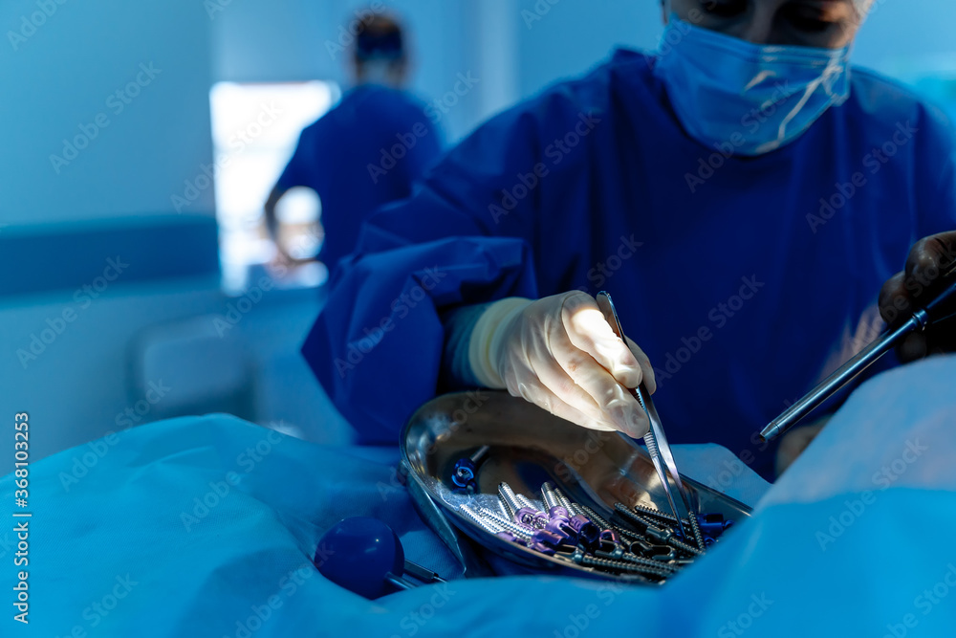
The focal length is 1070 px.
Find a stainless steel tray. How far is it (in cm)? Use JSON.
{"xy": [527, 468], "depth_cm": 71.3}
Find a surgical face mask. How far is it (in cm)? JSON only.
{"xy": [748, 88], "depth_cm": 87.4}
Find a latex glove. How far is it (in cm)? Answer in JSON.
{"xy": [564, 362], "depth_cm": 70.5}
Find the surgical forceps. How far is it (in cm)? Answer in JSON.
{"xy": [656, 429], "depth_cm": 65.6}
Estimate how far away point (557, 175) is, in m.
0.914
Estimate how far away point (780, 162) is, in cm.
92.2
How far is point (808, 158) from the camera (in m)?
0.935
